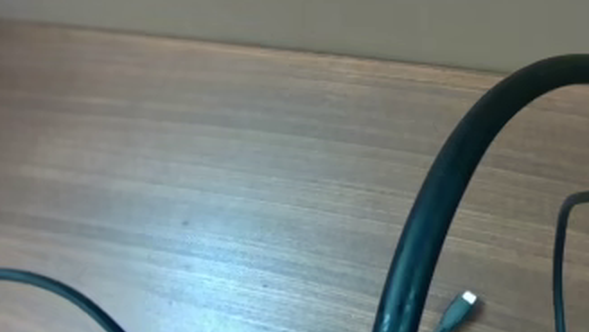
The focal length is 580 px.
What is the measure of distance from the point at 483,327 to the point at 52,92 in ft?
1.853

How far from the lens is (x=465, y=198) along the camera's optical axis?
0.480 metres

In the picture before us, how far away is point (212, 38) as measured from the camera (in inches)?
26.81

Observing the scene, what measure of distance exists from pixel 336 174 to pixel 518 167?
16.2cm

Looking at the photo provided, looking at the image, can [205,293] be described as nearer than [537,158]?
No

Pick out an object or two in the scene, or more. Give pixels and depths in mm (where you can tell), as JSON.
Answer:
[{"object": "cable", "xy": [430, 212]}, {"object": "small loose plug", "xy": [465, 305], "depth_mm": 431}]

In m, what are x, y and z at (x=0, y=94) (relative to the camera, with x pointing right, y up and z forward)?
(-0.353, 0.085, 0.767)

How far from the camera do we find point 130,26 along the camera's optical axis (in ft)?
2.398

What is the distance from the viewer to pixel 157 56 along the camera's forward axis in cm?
70.1

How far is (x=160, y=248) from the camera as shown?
0.568m

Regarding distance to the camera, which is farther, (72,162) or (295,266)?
(72,162)

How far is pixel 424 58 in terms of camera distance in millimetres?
560

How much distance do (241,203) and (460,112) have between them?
8.70 inches

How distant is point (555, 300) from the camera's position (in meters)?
0.412

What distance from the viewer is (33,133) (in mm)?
709

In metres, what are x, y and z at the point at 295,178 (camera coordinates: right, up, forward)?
(0.003, -0.012, 0.552)

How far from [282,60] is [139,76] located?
17.5cm

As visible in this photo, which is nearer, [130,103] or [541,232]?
[541,232]
